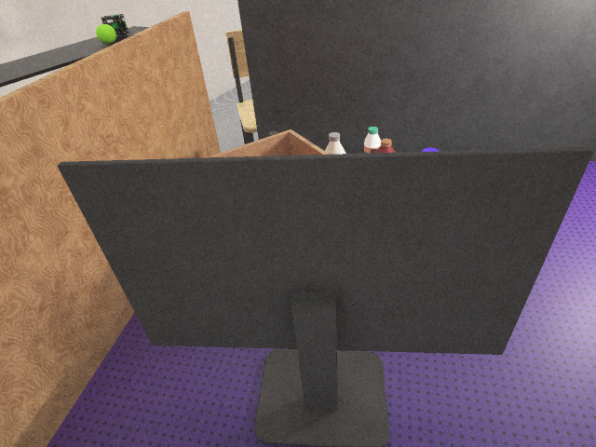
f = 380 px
**Quick one: depth of pixel <222, 354>? (in millimetres)**
753 mm

**What's the as-the-crow-flies distance from pixel <285, 363> to the monitor at <320, 245>? (in millimetres)**
361 mm

**is pixel <362, 346> closer than 400 mm to the camera
Write 1 for yes and 0 for no.**
0

**What's the range from the camera to the monitor at <320, 245>? (in millimetres)**
448 mm

